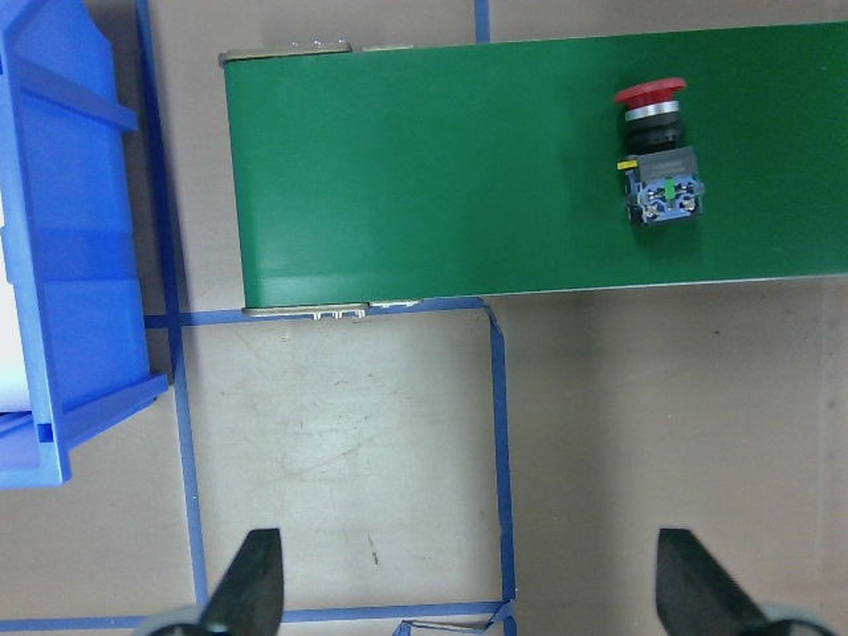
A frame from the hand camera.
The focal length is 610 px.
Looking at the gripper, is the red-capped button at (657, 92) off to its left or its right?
Right

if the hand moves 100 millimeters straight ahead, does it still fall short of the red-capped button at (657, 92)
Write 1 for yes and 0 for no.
1

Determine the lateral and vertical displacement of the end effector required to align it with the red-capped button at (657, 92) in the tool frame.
Right: 119 millimeters / up: 166 millimeters

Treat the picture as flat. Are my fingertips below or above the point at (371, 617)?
Above

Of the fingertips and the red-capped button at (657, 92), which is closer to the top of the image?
The red-capped button at (657, 92)

